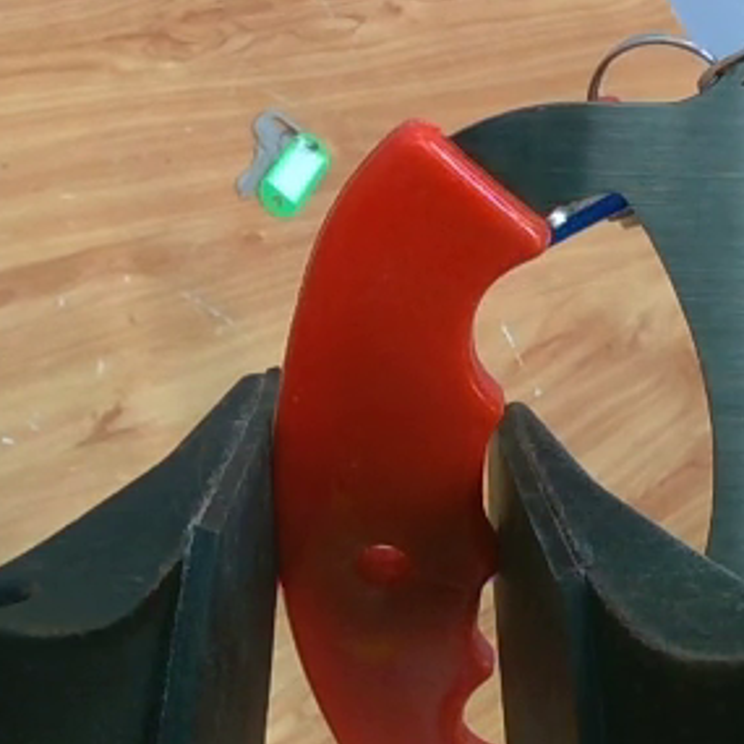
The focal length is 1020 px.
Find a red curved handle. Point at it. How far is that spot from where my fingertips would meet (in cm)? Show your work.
Where the fingertips would meet: pixel (389, 421), depth ≈ 14.9 cm
Red curved handle: pixel (387, 416), depth ≈ 11.6 cm
Ahead = object depth − fingertip depth = 11.6 − 14.9 = -3.3 cm
Right of the fingertips ≈ 0.0 cm
Down from the fingertips ≈ -0.5 cm
Total distance = √(ahead² + right² + down²) = √((-3.3)² + 0.0² + (-0.5)²) = 3.3 cm
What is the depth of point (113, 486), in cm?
38.1
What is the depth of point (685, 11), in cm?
78.4
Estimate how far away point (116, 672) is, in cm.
6.0
